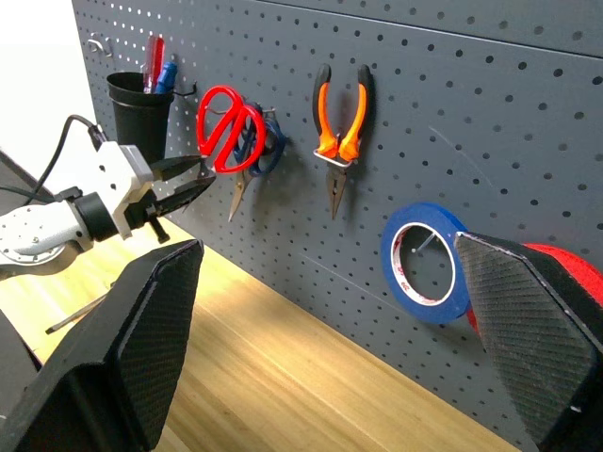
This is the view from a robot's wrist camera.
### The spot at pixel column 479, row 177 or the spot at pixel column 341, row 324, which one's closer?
That's the spot at pixel column 479, row 177.

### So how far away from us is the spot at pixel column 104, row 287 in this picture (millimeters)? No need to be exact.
Roughly 566 mm from the viewpoint.

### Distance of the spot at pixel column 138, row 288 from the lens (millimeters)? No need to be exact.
Looks like 69 mm.

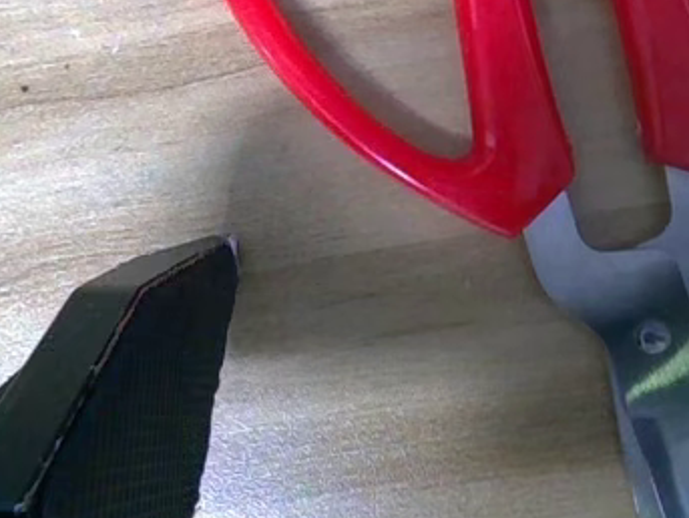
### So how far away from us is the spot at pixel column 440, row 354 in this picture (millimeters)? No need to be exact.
Roughly 107 mm from the viewpoint.

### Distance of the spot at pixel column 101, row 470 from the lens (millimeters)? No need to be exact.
Looks like 69 mm.

